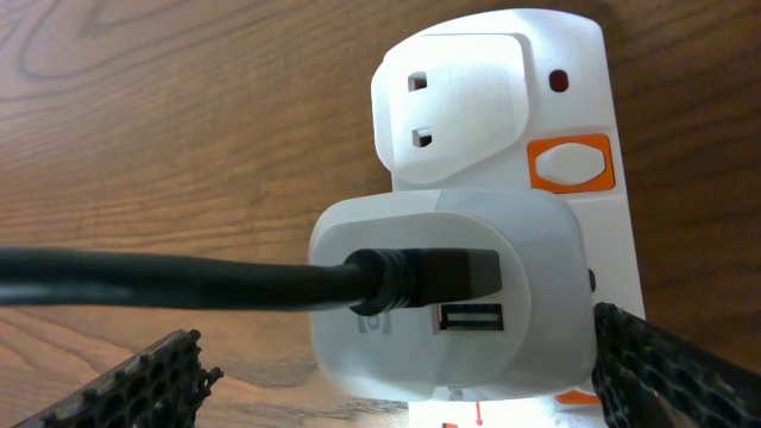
The alignment correction needed for the white adapter at [497, 148] in the gripper's own frame is 3 centimetres to the right and 4 centimetres up.
For the fingertips to be even with the white adapter at [497, 148], the arm must advance 4 centimetres.
